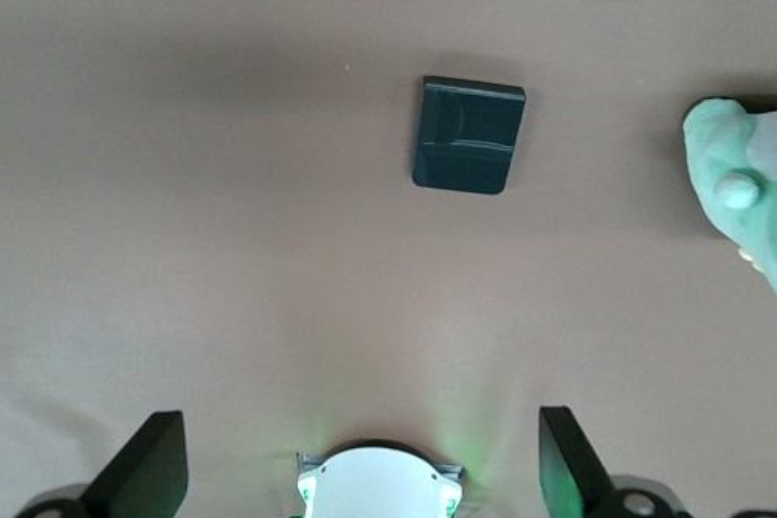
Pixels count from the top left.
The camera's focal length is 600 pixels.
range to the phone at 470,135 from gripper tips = 29.6 centimetres.
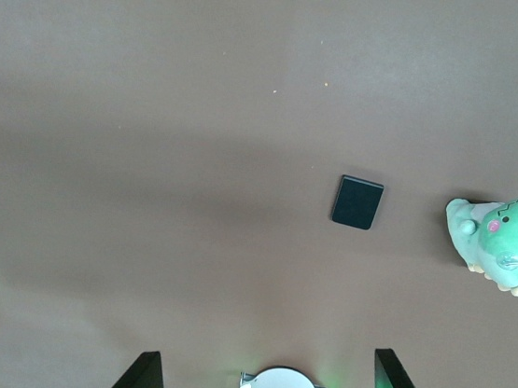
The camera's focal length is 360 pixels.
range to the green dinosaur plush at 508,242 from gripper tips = 42.3 centimetres.
